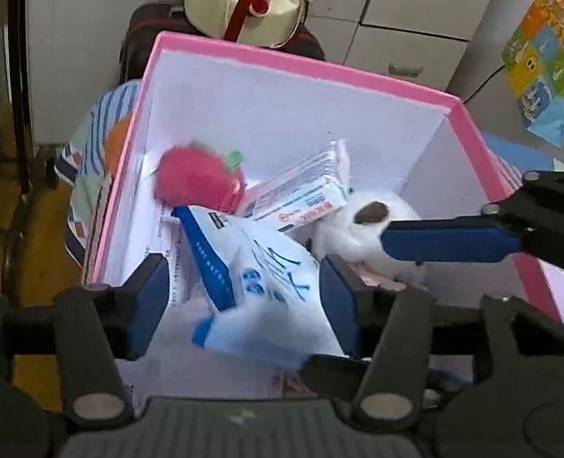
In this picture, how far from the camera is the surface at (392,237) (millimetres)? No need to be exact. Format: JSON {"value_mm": 203}
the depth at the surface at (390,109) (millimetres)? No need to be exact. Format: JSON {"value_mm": 311}
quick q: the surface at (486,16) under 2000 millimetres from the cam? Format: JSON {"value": true}
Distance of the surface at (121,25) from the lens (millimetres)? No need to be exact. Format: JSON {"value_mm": 853}
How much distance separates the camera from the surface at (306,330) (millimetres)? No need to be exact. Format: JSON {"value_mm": 199}
